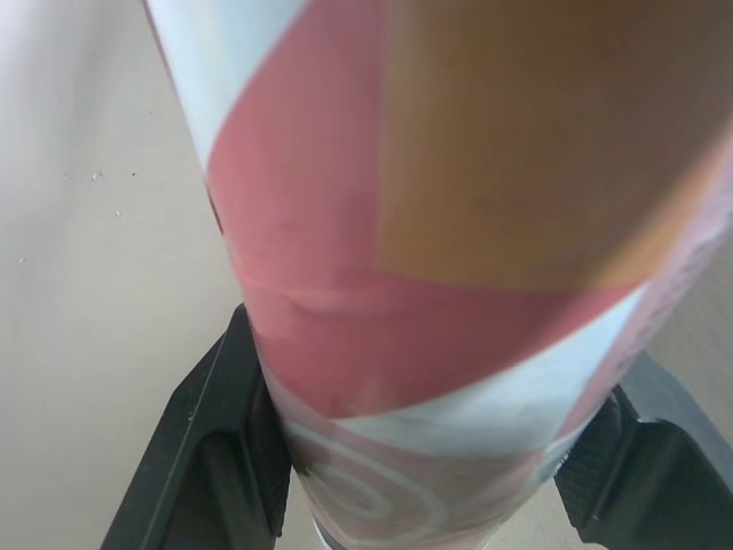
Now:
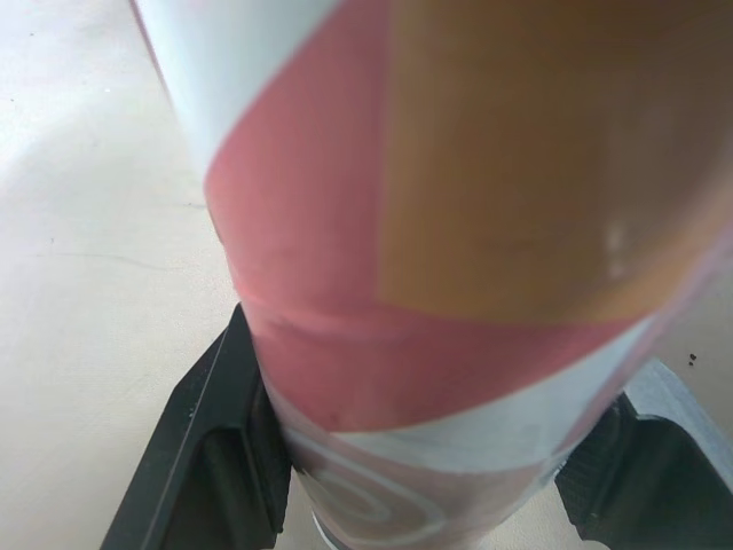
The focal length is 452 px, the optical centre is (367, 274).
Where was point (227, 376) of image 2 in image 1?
on the gripper
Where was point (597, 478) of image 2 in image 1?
on the gripper
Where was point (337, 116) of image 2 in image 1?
out of view
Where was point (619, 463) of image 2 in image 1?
on the gripper
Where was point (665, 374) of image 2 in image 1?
on the gripper
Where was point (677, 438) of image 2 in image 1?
on the gripper
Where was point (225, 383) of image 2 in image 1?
on the gripper
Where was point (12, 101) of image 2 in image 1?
out of view
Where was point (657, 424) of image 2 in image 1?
on the gripper
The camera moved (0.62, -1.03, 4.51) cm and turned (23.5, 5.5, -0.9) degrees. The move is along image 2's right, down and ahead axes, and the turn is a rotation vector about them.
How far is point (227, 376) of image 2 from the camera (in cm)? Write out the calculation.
Match in image 1: it moves with the camera, so can't triangulate
Depth by eye ≈ 6.4 cm
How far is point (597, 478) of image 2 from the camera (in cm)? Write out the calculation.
Match in image 1: it moves with the camera, so can't triangulate
Depth by eye ≈ 6.7 cm
